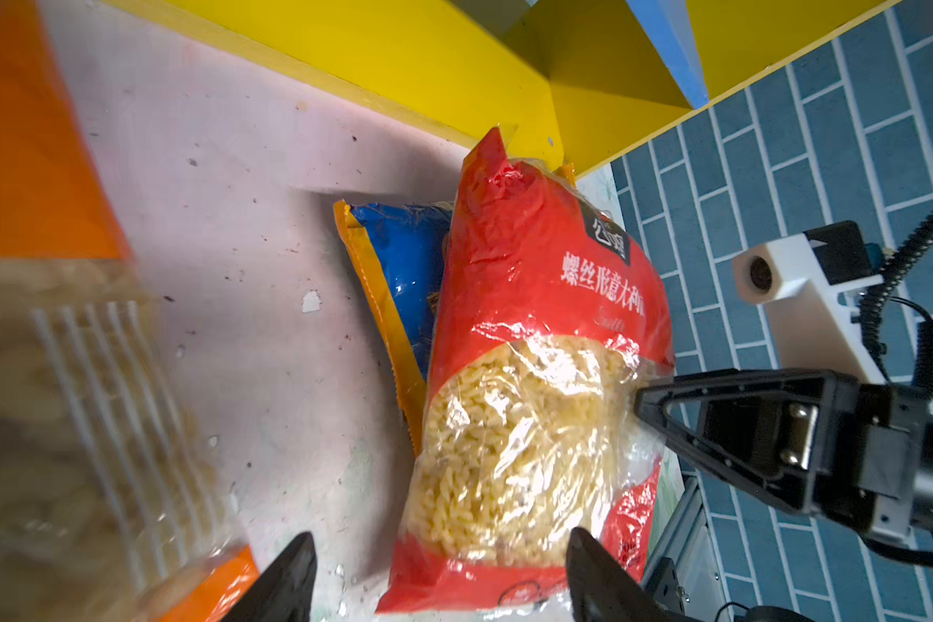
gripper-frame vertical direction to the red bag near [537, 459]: down
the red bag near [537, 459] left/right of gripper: right
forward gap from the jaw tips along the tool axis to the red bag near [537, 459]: 0.052 metres
